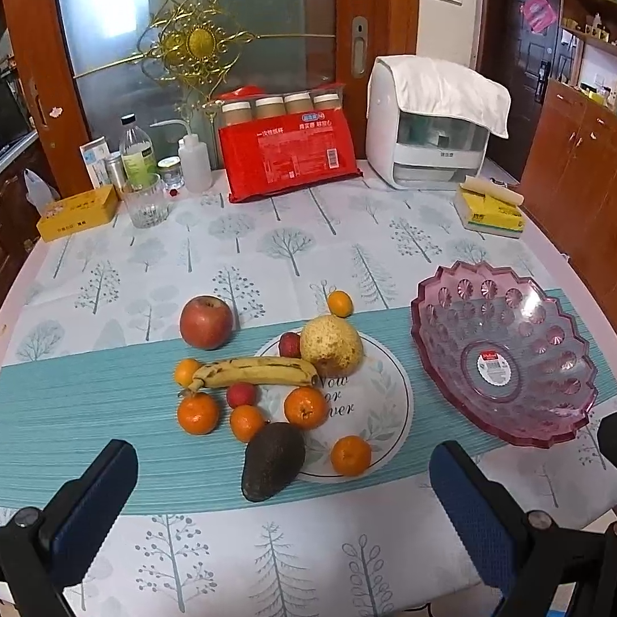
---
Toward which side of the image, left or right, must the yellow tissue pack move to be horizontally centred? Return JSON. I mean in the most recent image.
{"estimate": "left"}
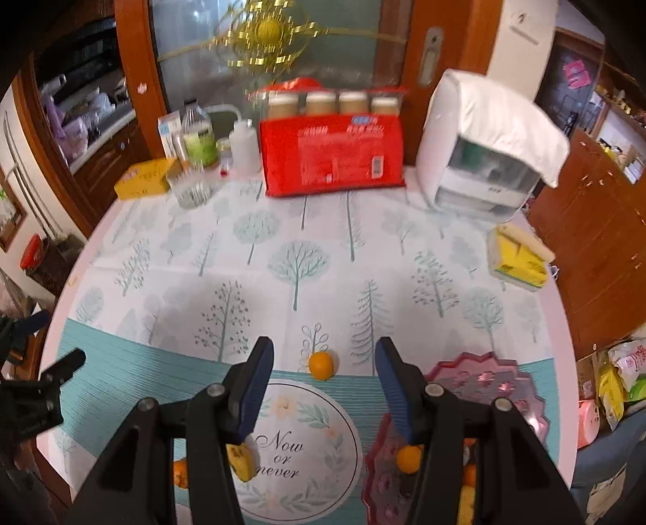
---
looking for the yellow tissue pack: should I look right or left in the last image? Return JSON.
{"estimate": "left"}
